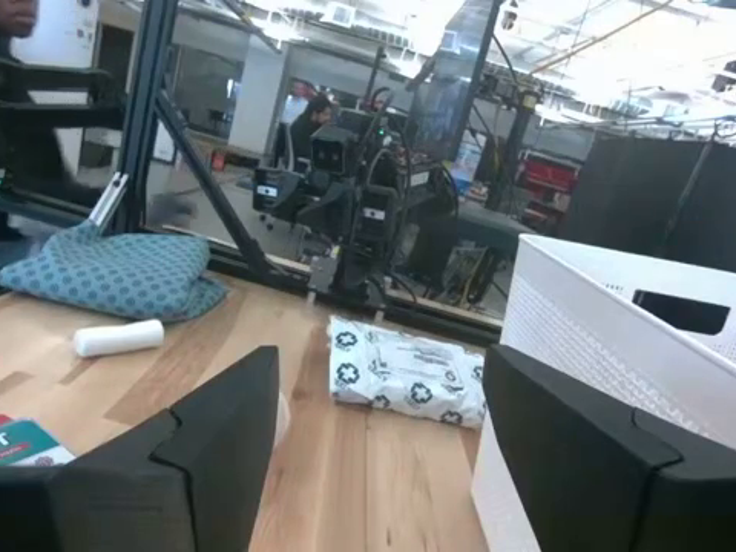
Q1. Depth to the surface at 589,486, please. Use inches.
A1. Approximately 2.8 inches.

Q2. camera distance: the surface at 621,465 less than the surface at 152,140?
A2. Yes.

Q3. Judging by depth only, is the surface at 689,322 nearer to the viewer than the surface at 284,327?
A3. Yes.

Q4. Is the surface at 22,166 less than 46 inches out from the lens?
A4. Yes.

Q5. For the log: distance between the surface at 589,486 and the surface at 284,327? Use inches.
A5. Approximately 23.0 inches.

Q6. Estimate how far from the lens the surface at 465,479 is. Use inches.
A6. Approximately 17.4 inches.

